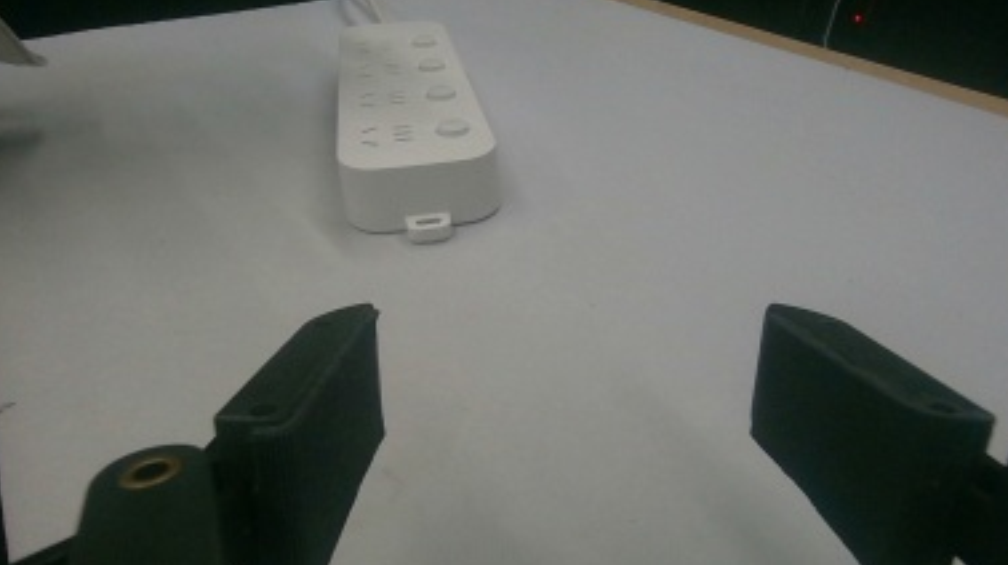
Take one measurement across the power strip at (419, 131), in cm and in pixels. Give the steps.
Physical size: about 6.4 cm
Edge pixels: (338, 136), (485, 127)
Apparent size = sqrt((485 - 338)^2 + (136 - 127)^2) = 147 px
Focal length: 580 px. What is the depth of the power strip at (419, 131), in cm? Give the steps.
Depth = focal length * physical size / apparent size = 580 * 6.4 / 147 = 25.3 cm
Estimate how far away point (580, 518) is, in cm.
14.9
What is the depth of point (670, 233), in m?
0.248
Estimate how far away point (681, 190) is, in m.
0.276
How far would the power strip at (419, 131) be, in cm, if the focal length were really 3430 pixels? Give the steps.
Depth = focal length * physical size / apparent size = 3430 * 6.4 / 147 = 149.3 cm
